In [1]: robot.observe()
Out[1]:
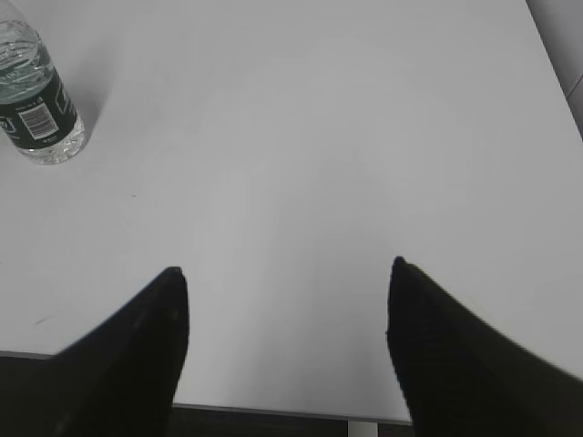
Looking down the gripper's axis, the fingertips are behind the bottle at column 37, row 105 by 262 millimeters.
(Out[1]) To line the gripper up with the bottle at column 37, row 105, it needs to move 195 millimeters left.
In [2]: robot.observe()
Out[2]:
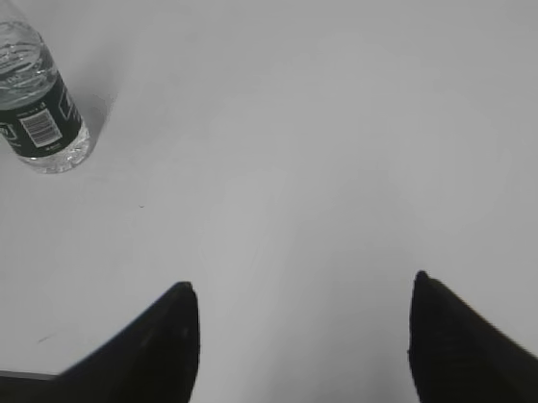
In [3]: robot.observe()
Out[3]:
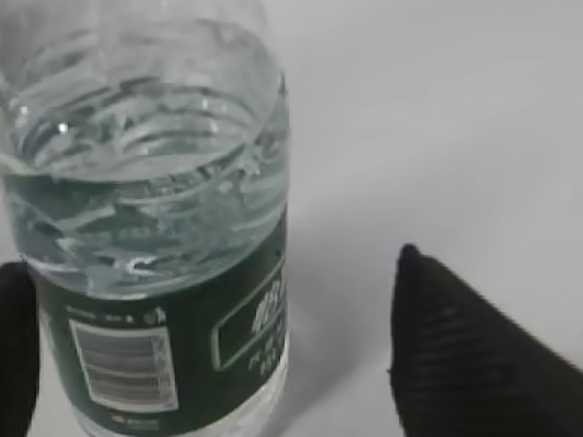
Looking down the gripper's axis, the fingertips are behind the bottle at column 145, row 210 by 24 millimeters.
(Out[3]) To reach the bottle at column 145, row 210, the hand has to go left.
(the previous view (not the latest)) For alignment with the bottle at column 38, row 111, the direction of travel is left.
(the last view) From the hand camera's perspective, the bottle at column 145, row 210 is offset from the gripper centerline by 5 millimeters up.
